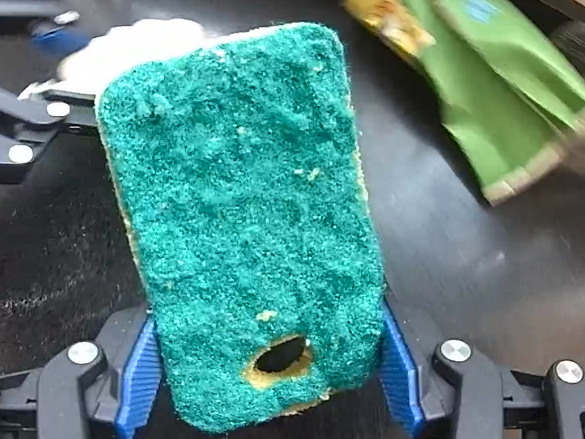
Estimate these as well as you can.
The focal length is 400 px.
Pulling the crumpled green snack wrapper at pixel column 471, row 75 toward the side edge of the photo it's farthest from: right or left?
left
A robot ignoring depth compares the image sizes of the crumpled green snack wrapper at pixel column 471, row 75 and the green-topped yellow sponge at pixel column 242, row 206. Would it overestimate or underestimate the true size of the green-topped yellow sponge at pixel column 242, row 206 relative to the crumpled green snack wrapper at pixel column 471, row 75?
overestimate
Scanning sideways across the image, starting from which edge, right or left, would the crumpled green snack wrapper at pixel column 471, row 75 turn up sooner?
right
